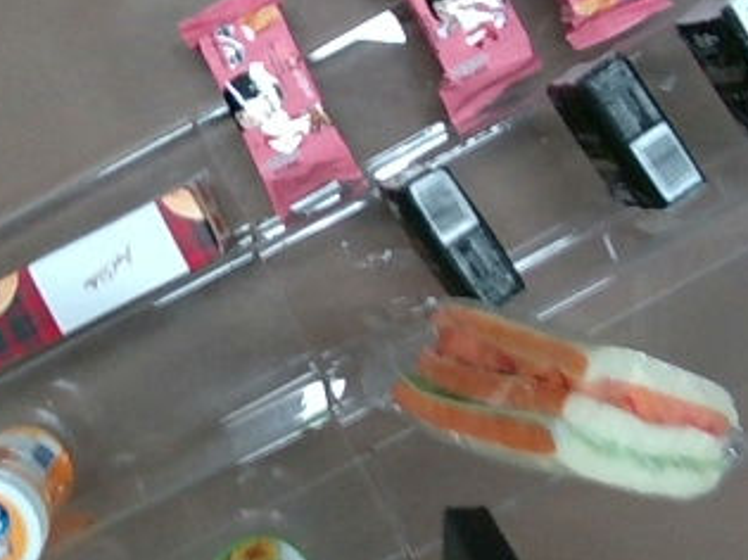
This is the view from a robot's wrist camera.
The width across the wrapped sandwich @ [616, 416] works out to 4.6 cm.
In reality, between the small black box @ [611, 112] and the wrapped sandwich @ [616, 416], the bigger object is the wrapped sandwich.
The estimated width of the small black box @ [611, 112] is 4.0 cm.
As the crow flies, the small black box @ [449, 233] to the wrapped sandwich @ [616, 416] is 11.9 cm.
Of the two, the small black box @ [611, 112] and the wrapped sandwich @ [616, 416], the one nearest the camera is the wrapped sandwich.
